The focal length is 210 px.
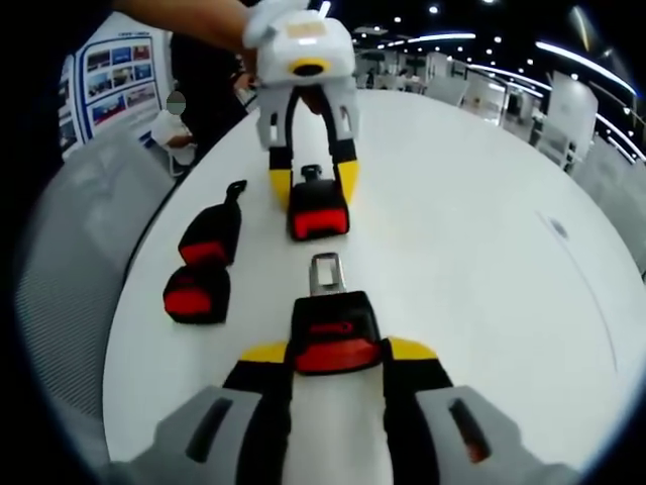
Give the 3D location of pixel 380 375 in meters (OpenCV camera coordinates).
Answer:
(0.030, 0.076, 0.109)

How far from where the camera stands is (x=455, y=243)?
0.587ft

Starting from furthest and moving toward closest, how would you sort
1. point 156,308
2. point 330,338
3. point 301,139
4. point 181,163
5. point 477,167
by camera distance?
1. point 181,163
2. point 301,139
3. point 477,167
4. point 156,308
5. point 330,338

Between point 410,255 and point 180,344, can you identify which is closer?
point 180,344

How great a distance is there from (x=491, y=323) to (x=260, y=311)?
0.572ft

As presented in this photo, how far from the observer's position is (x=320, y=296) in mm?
133

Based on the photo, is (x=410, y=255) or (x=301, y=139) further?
(x=301, y=139)

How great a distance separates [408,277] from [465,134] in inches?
22.10

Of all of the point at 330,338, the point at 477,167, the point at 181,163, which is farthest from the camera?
the point at 181,163

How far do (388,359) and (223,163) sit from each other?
403mm

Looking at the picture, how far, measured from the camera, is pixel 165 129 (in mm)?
1082

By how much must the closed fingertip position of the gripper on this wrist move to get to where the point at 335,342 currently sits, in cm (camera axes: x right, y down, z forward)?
(-0.1, -1.5, -2.5)

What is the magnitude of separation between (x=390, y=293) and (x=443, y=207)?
13.5 cm

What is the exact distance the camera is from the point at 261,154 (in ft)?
1.143

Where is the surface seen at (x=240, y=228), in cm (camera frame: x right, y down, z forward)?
(-9.2, -2.0, 20.6)

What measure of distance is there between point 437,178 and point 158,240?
0.383 meters

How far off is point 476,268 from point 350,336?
0.443 ft

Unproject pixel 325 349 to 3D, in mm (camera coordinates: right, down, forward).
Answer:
(-2, 51, 99)

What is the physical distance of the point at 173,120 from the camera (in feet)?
3.592

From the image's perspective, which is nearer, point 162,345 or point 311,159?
point 162,345

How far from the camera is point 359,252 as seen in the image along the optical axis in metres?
0.177

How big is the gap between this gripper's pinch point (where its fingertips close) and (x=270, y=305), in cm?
5.6

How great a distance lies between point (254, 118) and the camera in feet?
2.047

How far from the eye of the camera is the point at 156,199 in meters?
0.261

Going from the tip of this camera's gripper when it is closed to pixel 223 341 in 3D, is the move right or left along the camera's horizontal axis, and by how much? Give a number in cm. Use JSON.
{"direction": "left", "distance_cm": 7.9}

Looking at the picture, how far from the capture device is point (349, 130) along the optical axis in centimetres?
17.9

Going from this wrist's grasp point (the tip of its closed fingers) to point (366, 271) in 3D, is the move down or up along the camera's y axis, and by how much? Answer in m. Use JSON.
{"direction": "up", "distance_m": 0.044}
